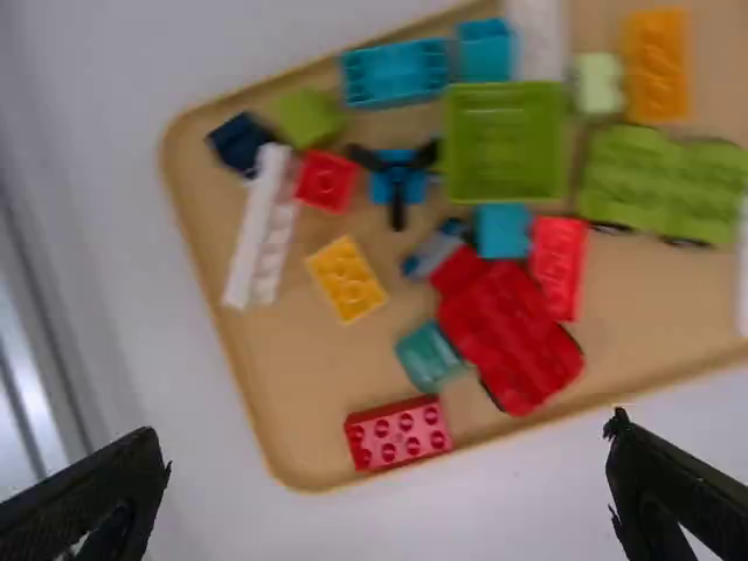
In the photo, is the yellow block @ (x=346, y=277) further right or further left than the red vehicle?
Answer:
left
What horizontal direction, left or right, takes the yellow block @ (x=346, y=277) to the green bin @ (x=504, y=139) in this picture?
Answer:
right
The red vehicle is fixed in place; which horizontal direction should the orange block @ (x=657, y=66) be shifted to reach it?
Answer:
left
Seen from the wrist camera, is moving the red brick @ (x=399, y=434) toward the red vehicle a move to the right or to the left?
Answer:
right
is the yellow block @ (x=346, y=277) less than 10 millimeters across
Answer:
no
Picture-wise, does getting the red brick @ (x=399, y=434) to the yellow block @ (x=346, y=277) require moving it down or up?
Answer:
up
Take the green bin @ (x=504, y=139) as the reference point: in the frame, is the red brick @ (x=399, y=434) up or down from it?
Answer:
down
